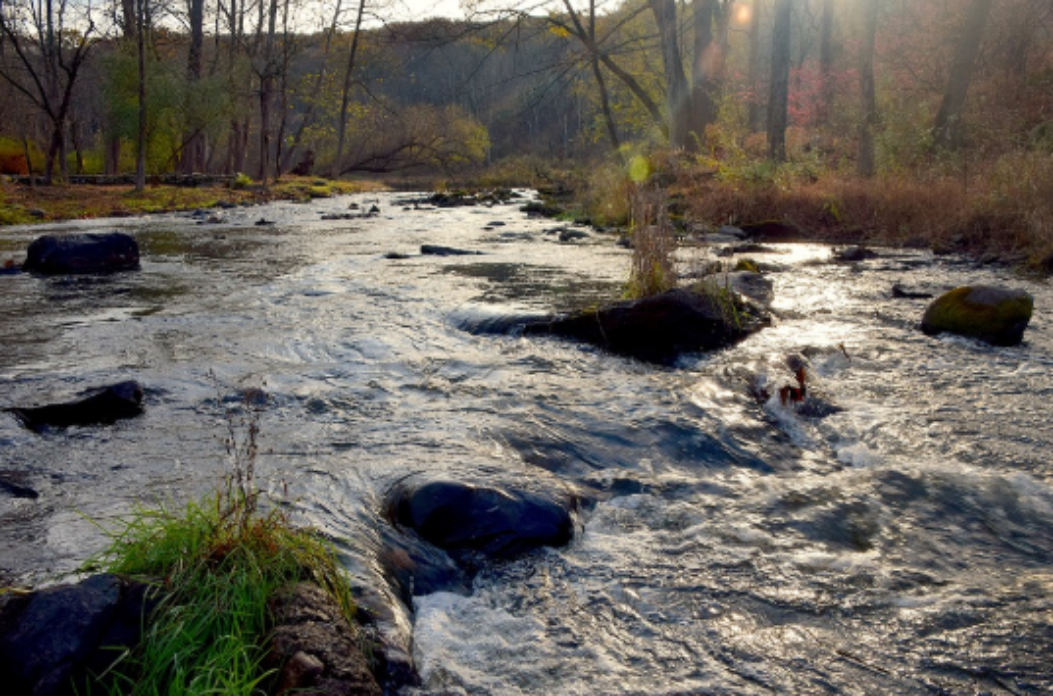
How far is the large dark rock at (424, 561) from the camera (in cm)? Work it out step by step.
Endpoints: (388, 526), (451, 592)
Real span ≈ 31.3 cm
Span in pixels = √((451 - 388)² + (592 - 526)²) = 91 px
Focal length ≈ 790 px
Depth = focal length · real span / span in pixels = 790 · 31.3 / 91 = 271.7 cm
